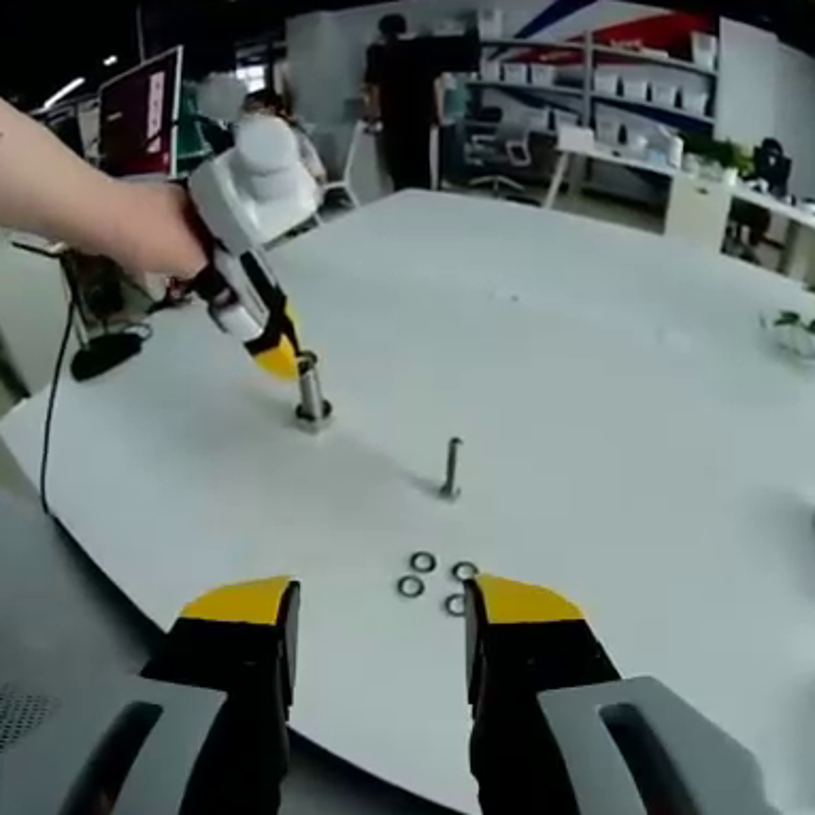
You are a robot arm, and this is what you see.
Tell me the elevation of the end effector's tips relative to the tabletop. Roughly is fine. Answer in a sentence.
The tips are 15 centimetres up.
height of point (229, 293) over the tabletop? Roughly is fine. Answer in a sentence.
It's 16 centimetres up.
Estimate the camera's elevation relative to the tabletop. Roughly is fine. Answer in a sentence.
The camera is at 27 centimetres.
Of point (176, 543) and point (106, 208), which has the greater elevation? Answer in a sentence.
Point (106, 208) is higher.
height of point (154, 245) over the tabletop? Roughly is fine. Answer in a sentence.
Its height is 20 centimetres.
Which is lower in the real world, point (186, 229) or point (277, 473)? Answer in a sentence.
It's point (277, 473).
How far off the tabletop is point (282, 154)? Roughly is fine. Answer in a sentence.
It's 25 centimetres up.
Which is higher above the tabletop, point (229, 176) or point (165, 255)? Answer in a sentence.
It's point (229, 176).
